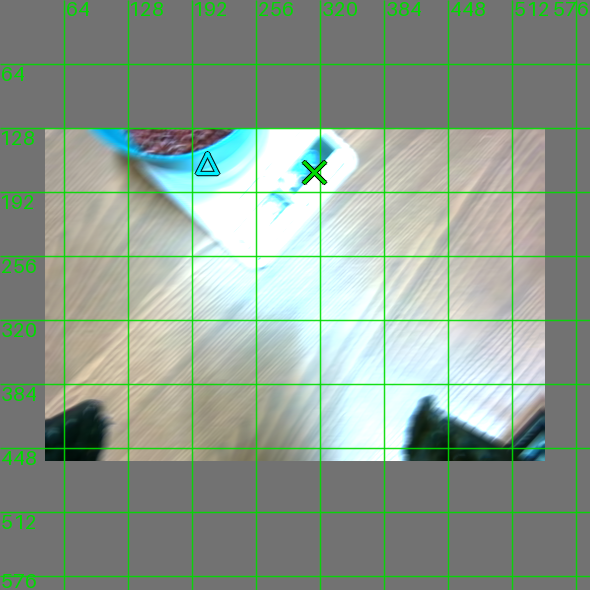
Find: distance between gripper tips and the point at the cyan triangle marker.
24.5 centimeters

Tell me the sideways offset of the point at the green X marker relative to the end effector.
5.4 centimeters right

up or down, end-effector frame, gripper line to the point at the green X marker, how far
5.1 centimeters up

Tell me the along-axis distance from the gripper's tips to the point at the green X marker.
27.8 centimeters

